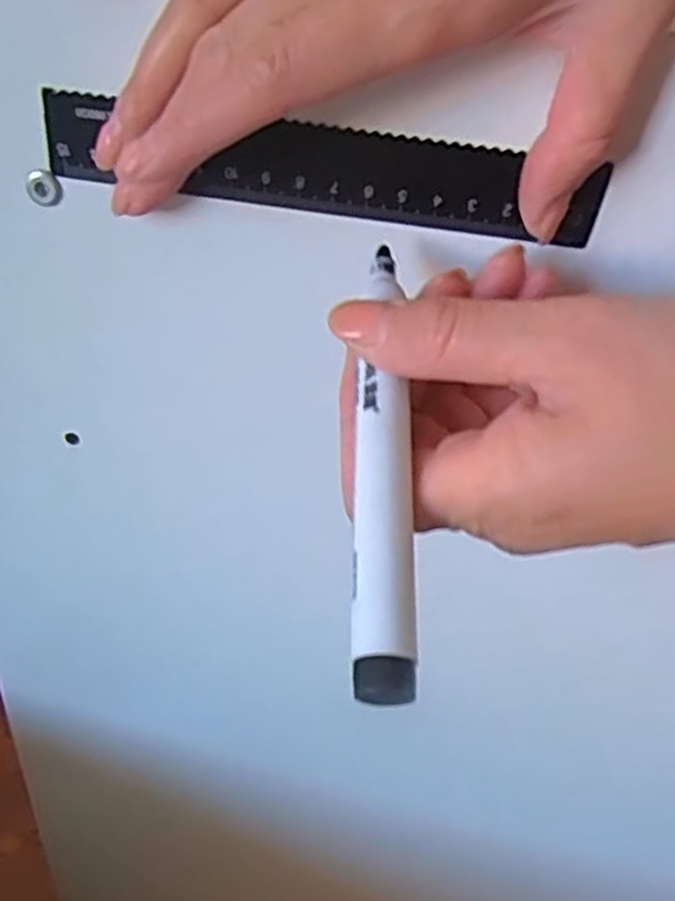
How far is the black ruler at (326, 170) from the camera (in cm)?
22.8
